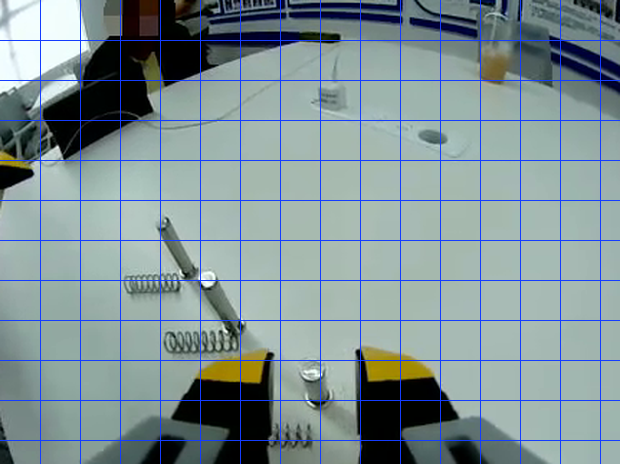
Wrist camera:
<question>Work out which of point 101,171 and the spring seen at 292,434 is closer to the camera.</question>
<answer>The spring seen at 292,434</answer>
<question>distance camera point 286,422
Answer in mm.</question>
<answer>155 millimetres</answer>
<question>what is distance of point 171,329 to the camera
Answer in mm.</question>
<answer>205 millimetres</answer>
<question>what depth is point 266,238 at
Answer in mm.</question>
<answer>266 millimetres</answer>
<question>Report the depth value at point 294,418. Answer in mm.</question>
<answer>157 millimetres</answer>
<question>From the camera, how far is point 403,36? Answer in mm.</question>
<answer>1813 millimetres</answer>
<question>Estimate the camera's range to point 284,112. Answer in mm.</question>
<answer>456 millimetres</answer>
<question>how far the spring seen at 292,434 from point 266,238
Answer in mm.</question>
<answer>166 millimetres</answer>
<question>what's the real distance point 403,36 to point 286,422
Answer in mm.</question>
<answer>2376 millimetres</answer>
